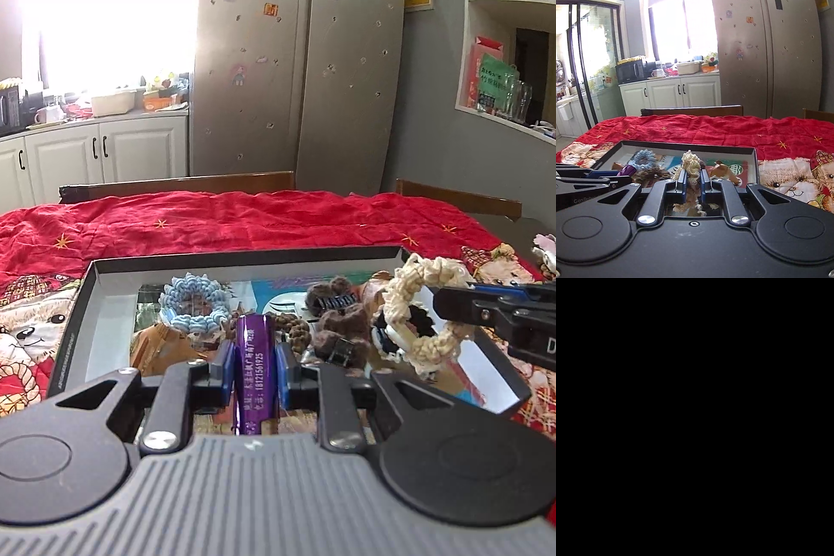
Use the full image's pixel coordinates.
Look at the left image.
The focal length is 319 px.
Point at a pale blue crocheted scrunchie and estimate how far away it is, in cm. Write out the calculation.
Position in the image: (192, 306)
Opposite edges: (159, 303), (228, 301)
Size in the image = √((228 − 159)² + (303 − 301)²) = 69 px
Actual size ≈ 5.6 cm
Distance from the camera = focal length × actual size / size in the image = 319 × 5.6 / 69 = 25.9 cm
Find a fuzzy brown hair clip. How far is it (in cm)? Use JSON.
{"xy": [343, 329], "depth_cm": 23.3}
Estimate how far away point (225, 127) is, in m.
1.189
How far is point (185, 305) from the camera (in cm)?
25.6
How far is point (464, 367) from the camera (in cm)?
22.4
